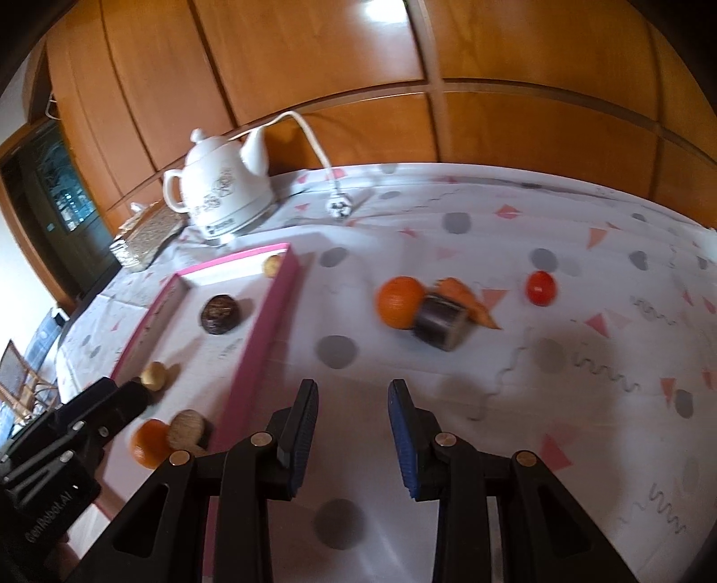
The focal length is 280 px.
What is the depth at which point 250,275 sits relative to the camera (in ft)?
0.98

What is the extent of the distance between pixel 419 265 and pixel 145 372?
27.6 centimetres

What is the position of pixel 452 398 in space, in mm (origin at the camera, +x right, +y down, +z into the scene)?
(62, 53, 158)

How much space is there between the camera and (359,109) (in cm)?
34.3

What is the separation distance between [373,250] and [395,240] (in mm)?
25

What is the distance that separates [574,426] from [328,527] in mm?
159

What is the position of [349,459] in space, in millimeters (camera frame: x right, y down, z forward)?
(-2, 85, 145)

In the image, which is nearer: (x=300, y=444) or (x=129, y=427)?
(x=300, y=444)

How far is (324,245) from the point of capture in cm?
29.8

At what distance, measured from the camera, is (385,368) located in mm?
183

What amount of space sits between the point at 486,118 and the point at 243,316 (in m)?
0.41

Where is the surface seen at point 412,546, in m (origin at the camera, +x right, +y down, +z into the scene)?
(0.031, 0.120, 0.102)

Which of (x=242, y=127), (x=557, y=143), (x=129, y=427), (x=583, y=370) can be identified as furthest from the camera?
(x=242, y=127)

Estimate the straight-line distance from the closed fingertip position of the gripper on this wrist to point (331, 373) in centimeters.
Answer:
6.1

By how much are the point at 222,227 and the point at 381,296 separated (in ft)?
1.06

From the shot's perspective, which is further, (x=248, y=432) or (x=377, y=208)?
(x=377, y=208)

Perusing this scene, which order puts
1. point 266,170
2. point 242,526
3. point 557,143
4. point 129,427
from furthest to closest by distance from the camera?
1. point 266,170
2. point 557,143
3. point 129,427
4. point 242,526

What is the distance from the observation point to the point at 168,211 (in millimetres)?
508

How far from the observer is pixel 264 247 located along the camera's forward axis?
0.913 feet

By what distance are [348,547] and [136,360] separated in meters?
0.29

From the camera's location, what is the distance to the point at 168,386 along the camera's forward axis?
0.699 ft

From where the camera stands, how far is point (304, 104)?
0.36m

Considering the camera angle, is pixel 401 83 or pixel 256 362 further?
pixel 401 83

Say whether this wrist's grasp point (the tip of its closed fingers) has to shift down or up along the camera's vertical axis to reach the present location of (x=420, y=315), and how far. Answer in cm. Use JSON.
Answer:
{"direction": "up", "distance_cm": 3.5}

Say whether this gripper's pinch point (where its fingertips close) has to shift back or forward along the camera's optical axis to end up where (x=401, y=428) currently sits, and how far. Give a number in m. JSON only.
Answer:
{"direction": "back", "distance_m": 0.041}

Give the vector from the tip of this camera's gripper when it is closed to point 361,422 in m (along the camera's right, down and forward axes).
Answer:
(0.005, 0.030, 0.030)

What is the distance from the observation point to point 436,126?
331 millimetres
